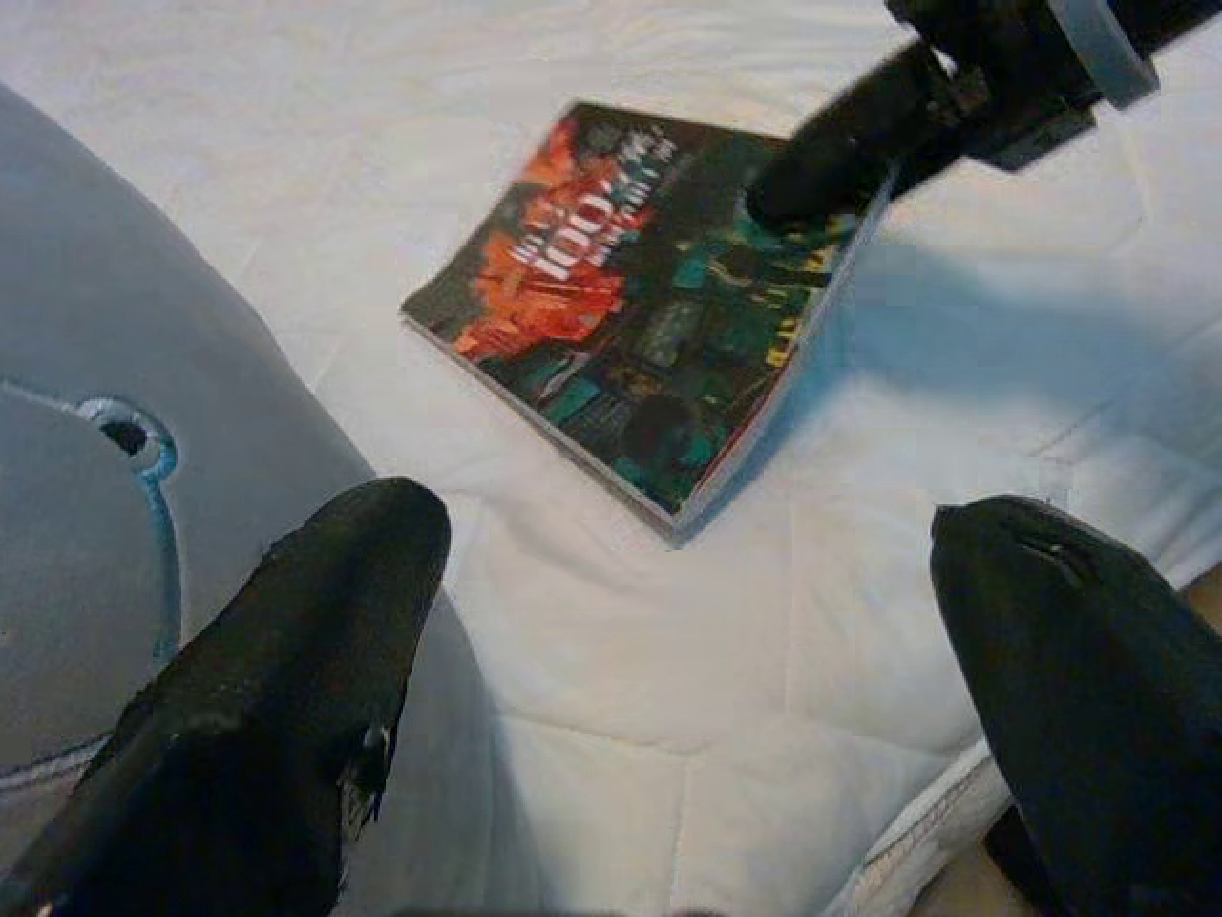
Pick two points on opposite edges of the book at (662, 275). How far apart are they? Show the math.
Physical size ≈ 15.5 cm
Edge pixels: (538, 427), (775, 138)
Size in pixels = √((775 - 538)² + (427 - 138)²) = 374 px
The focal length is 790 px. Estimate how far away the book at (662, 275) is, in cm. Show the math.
Distance from the camera = focal length × physical size / size in pixels = 790 × 15.5 / 374 = 32.7 cm
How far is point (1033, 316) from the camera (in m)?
0.346
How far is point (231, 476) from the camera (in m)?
0.174
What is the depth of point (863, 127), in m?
0.250
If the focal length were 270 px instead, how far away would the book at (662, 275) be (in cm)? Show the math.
Distance from the camera = focal length × physical size / size in pixels = 270 × 15.5 / 374 = 11.2 cm
